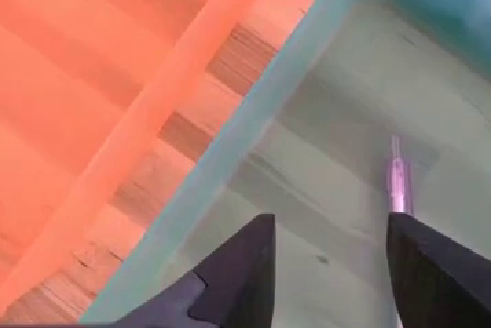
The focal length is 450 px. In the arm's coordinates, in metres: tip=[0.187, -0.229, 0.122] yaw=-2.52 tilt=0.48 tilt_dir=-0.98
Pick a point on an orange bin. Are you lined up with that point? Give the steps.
Orange bin: at (43, 17)
Going straight down, the gripper lands at: (311, 218)
Offset right in the picture ~ -0.148 m
Offset up in the picture ~ 0.109 m
Picture right, in the arm's axes = (cos(yaw), sin(yaw)) = (cos(-2.52), sin(-2.52)) = (-0.813, -0.582)
Picture up, in the arm's axes = (-sin(yaw), cos(yaw)) = (0.582, -0.813)
Move = offset right * picture right + offset up * picture up = -0.148 * (-0.813, -0.582) + 0.109 * (0.582, -0.813) = (0.184, -0.002) m
Goal = tip + move = (0.187, -0.229) + (0.184, -0.002) = (0.371, -0.231) m
Length of the move = sqrt(0.184**2 + (-0.002)**2) = 0.184 m
Lined up (within 0.02 m)? 0.184 >= 0.02, so no
